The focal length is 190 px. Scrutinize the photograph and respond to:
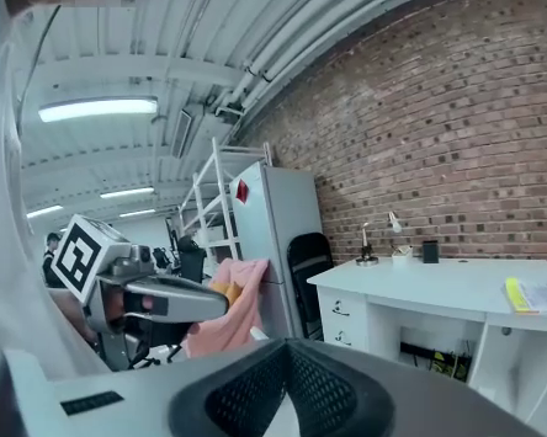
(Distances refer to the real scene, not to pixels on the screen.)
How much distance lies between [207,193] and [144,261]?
10.571 ft

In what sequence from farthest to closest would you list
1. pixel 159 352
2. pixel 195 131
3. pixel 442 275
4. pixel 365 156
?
pixel 195 131 → pixel 159 352 → pixel 365 156 → pixel 442 275

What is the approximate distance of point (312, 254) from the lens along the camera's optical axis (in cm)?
136.8

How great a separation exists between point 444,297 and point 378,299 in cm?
28.0

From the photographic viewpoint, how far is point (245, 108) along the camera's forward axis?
6.880ft

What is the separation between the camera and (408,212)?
3.362ft

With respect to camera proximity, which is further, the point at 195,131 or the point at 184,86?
the point at 195,131

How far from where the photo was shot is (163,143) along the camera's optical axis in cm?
308.7

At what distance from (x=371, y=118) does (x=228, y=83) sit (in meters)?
1.553

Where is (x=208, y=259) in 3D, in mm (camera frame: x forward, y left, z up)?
(2481, 898, -541)

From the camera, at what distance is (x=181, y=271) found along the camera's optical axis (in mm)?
1905

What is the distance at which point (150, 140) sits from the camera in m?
2.880

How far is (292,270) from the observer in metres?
1.254

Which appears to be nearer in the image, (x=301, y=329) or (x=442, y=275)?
(x=442, y=275)

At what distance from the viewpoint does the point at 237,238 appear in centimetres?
170.0

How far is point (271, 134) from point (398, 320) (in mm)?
2176

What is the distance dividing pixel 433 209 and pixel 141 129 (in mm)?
3604

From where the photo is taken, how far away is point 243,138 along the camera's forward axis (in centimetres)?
266.6

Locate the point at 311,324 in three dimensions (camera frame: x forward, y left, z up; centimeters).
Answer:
(121.8, -27.1, -77.7)

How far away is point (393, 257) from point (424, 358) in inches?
31.84

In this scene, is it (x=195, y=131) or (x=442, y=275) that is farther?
(x=195, y=131)

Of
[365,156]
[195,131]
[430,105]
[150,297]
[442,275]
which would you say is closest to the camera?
[150,297]

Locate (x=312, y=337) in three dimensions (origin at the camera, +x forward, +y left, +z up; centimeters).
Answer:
(120.1, -28.3, -89.1)
